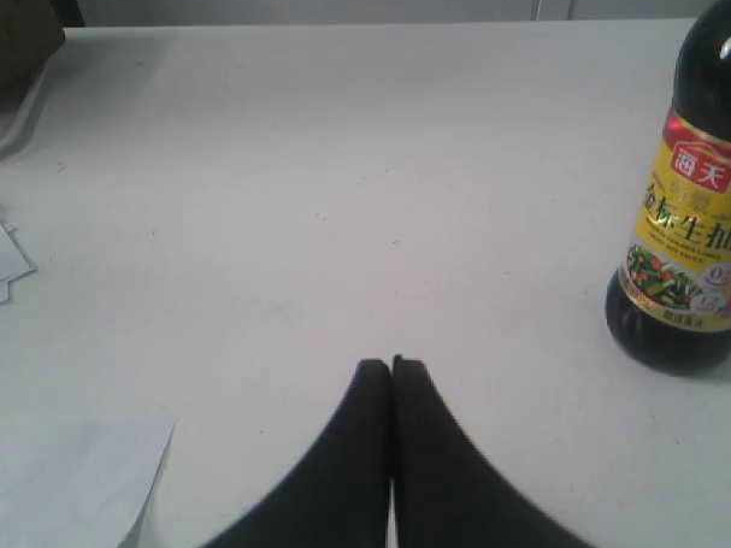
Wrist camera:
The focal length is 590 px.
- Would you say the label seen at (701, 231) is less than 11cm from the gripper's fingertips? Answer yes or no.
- no
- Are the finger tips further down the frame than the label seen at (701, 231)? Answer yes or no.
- yes
